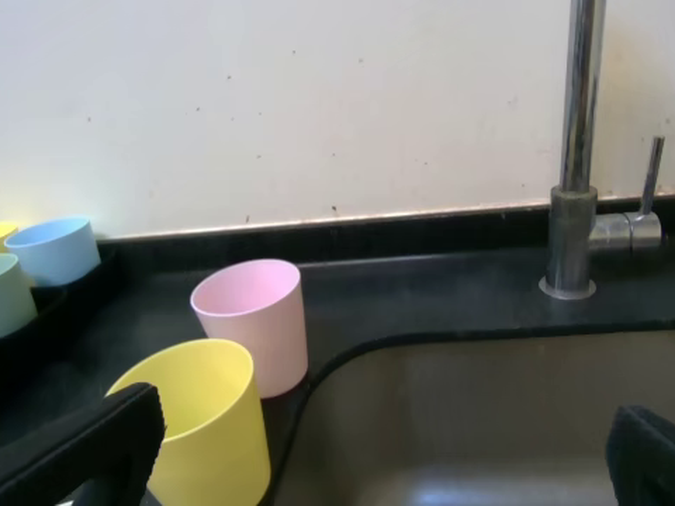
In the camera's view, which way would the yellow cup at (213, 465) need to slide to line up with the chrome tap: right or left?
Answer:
right
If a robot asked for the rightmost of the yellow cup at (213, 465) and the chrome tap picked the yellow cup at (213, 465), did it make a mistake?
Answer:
yes
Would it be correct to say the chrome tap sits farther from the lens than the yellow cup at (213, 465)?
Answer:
yes
